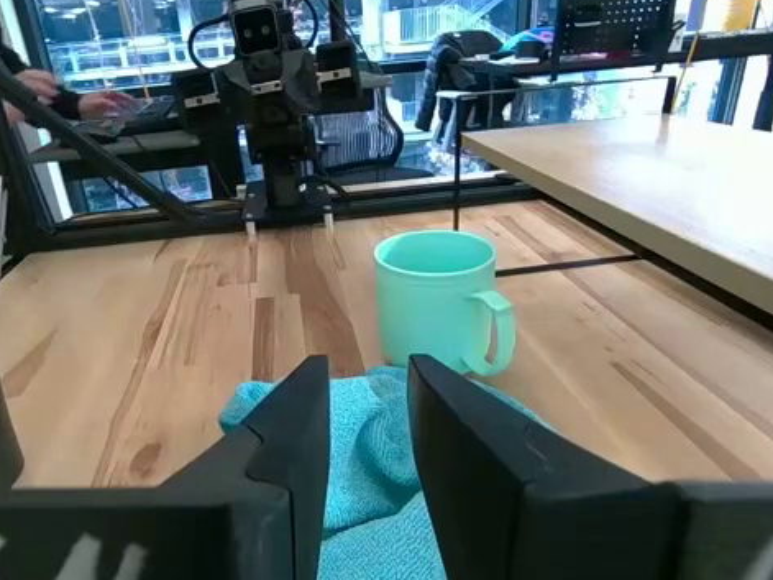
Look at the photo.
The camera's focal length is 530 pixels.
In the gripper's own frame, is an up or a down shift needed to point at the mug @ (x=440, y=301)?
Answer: down
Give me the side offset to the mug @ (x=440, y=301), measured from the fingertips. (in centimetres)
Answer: right by 6.7 cm
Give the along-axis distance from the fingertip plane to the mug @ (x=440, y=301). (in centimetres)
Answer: roughly 22.9 cm
